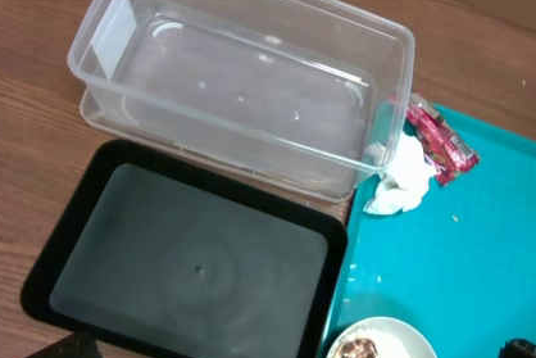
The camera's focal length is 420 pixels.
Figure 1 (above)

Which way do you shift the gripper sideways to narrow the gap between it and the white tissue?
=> right
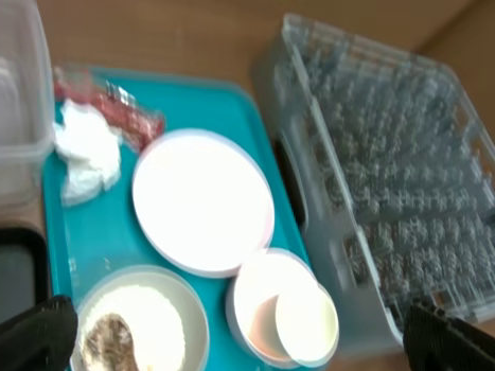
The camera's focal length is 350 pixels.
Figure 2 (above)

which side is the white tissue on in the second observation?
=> left
